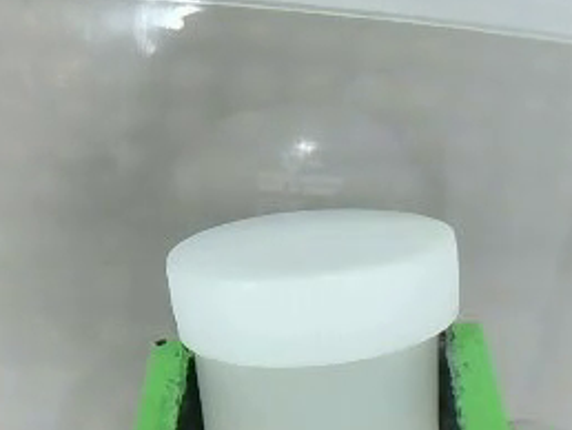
What's the camera's distance to the spot at pixel <471, 209>?
178 mm

More than 400 mm between the camera and the spot at pixel <391, 96>?
No

Compare the depth of the spot at pixel <267, 395> and the spot at pixel <65, 229>; which is closer to the camera?
The spot at pixel <267, 395>

Which has the larger depth value, the spot at pixel <360, 238> or the spot at pixel <530, 264>?
The spot at pixel <530, 264>

Tell me the distance from the camera to the spot at pixel <320, 116>.
167 mm

what is distance between the spot at pixel <530, 264> and the spot at pixel <65, 229>
107 mm

